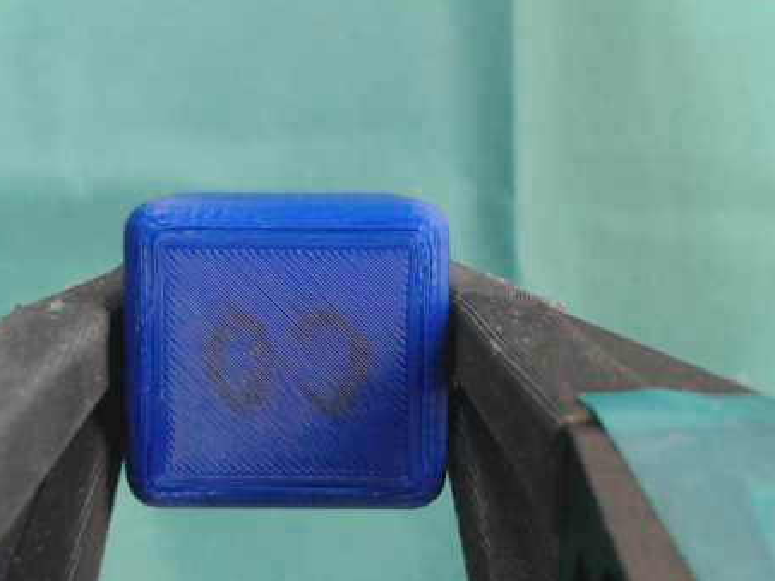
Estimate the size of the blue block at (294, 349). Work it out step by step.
Real size ≈ 4.0 cm
Endpoints: (126, 348), (444, 351)
Size in the image = √((444 − 126)² + (351 − 348)²) = 318 px
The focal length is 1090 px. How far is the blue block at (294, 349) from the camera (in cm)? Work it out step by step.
Depth = focal length × real size / size in the image = 1090 × 4.0 / 318 = 13.7 cm
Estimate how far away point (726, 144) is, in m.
0.416
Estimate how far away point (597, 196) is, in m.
0.411
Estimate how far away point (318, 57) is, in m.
0.418
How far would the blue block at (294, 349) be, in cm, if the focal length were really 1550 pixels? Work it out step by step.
Depth = focal length × real size / size in the image = 1550 × 4.0 / 318 = 19.5 cm
